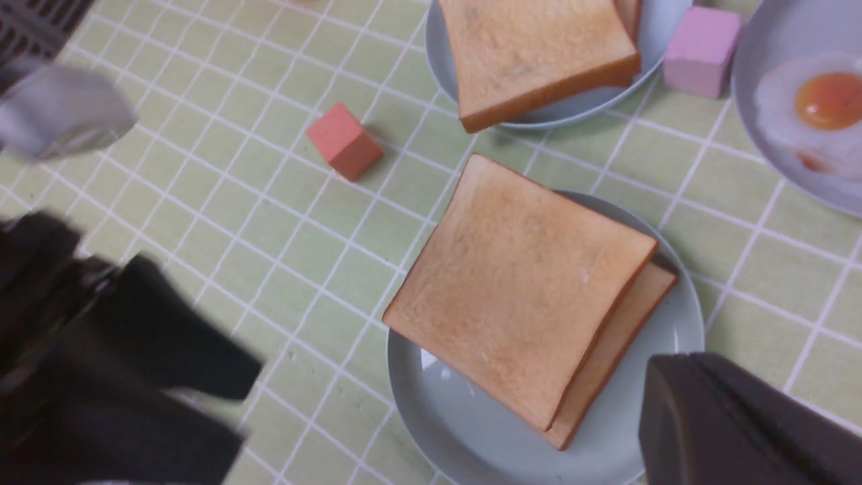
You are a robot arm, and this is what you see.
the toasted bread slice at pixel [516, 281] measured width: 4 in
